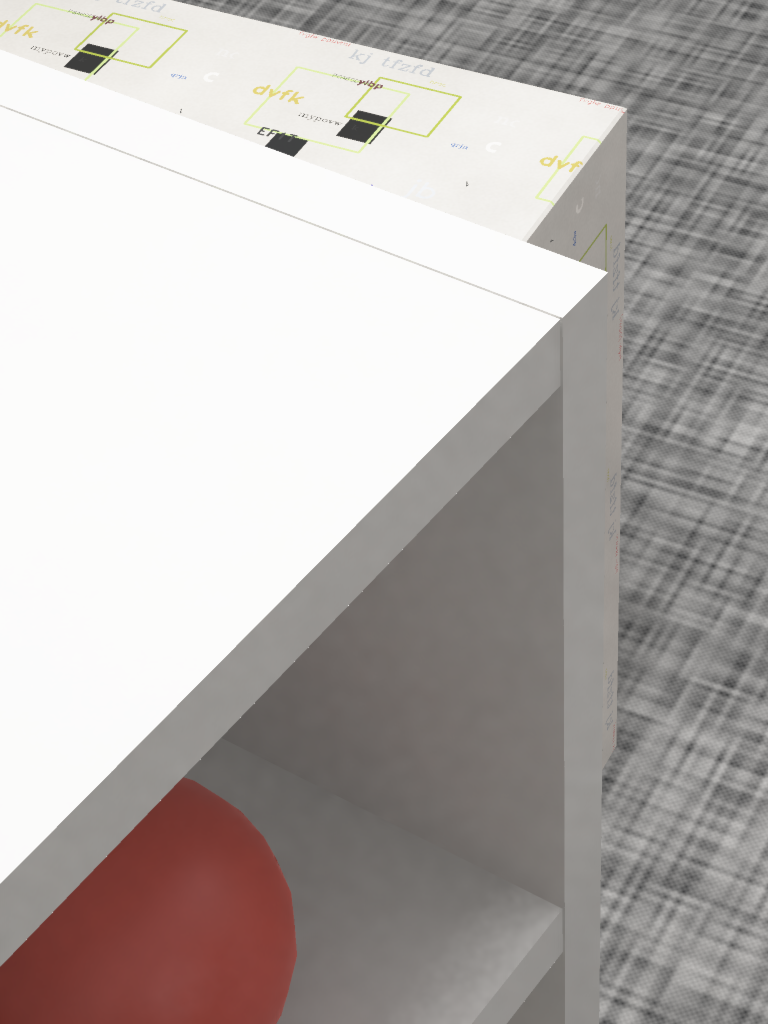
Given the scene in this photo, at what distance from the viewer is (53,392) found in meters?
0.40

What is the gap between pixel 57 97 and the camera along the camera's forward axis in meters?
0.47

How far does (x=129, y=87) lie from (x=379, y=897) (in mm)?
221

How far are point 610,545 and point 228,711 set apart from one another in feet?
1.13

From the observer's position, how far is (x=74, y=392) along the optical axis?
0.40 m

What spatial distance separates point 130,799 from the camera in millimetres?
352

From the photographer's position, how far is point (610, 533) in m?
0.70

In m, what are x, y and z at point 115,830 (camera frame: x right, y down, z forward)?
(-0.037, 0.044, 0.351)

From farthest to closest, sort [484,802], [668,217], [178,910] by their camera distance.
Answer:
[668,217], [484,802], [178,910]

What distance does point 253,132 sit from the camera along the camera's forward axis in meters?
0.61

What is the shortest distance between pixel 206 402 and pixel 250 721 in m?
0.15

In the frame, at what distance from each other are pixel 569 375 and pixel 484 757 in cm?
10.5

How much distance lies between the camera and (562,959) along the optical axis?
52.5 cm

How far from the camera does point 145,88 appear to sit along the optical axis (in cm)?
62.6

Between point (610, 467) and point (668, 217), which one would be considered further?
point (668, 217)

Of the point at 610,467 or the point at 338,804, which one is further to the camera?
the point at 610,467

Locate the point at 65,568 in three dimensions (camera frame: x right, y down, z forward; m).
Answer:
(-0.047, 0.008, 0.374)

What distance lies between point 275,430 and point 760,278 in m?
0.56

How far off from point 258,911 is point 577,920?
0.09 m

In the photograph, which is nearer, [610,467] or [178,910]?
[178,910]

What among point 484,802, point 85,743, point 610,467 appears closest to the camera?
point 85,743

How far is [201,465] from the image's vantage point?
0.39 m

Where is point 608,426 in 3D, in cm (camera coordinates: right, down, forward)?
(5.9, -2.2, 66.8)
